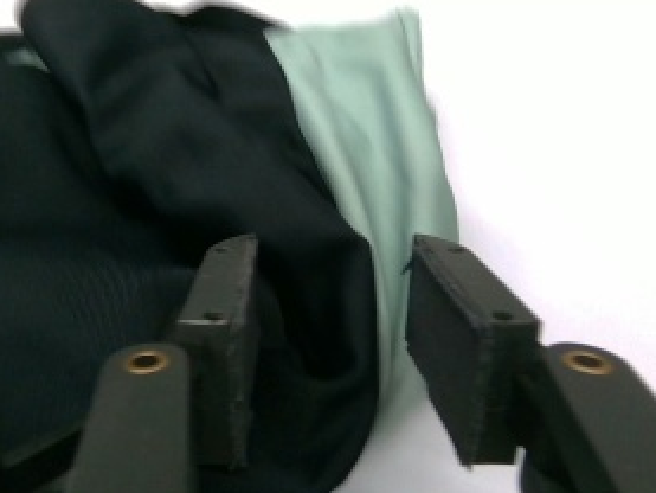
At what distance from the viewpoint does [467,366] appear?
0.253 feet

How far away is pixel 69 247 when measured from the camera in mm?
161

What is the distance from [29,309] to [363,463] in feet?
0.363

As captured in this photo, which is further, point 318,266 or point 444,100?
point 444,100

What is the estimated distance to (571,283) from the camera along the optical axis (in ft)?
0.639

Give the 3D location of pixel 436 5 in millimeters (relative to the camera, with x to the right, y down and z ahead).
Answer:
(65, -146, 315)

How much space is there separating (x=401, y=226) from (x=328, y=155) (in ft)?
0.130

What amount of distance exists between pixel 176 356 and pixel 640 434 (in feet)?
0.181

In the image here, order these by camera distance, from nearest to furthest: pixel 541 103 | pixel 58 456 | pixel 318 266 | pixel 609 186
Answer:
pixel 58 456 < pixel 318 266 < pixel 609 186 < pixel 541 103

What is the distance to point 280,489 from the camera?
0.419ft

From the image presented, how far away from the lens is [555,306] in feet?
0.620

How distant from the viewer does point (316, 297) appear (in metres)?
0.149

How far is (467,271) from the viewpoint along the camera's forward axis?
9.0 cm

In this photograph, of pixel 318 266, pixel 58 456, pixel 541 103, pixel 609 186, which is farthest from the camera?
pixel 541 103

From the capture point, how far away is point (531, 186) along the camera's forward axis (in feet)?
0.735

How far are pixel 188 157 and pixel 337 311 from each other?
72 mm

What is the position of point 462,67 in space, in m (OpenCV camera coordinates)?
(0.071, -0.095, 0.276)

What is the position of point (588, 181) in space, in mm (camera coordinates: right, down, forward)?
(109, -28, 225)

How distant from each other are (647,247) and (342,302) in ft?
0.425

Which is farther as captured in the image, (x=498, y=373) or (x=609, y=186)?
(x=609, y=186)

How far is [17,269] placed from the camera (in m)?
0.156

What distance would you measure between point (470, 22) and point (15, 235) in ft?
0.865

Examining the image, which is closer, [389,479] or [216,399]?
[216,399]
